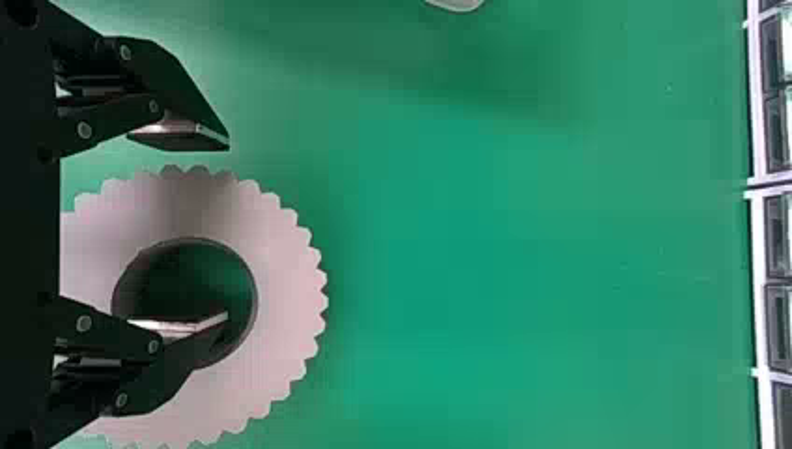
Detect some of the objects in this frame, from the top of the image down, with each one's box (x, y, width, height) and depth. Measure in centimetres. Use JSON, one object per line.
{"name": "metal frame", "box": [743, 0, 49, 187], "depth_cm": 36.6}
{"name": "white plastic gear", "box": [60, 167, 267, 282], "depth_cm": 14.0}
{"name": "metal frame", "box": [745, 183, 47, 266], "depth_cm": 34.4}

